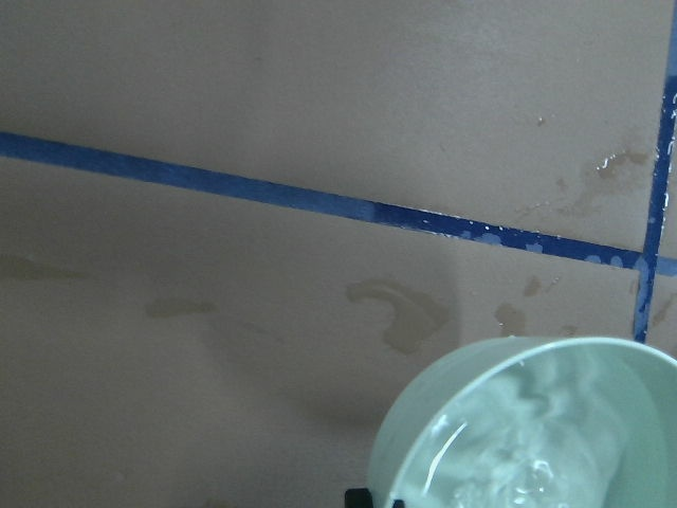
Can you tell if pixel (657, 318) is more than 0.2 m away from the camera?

Yes.

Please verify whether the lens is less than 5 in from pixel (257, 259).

No.

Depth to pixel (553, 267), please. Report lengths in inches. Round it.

Around 10 in.

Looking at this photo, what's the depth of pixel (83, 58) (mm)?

It's about 203 mm away.

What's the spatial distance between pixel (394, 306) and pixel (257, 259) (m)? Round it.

It comes to 0.07 m.

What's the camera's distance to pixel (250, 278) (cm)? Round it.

I'd estimate 22 cm.

